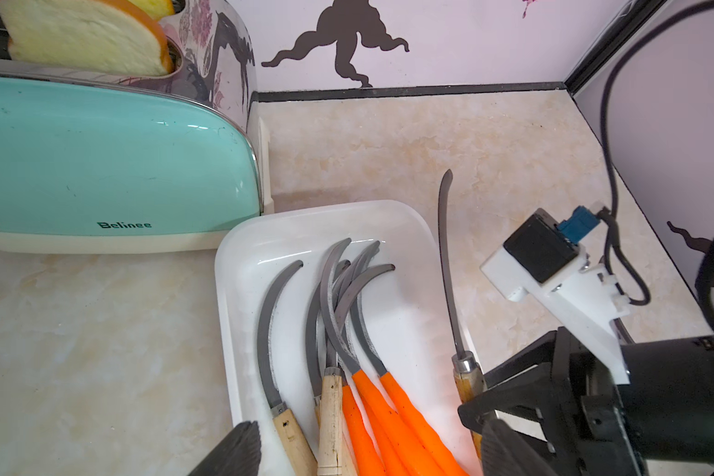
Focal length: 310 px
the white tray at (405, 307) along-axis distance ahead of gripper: 28.2 cm
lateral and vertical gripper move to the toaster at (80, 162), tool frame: Left by 21.1 cm, then up by 4.8 cm
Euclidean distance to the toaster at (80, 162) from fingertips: 27.6 cm
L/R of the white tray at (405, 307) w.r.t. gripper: Right
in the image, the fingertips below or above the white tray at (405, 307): Below
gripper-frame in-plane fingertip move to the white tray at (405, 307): Right by 5.2 cm, then down by 14.8 cm
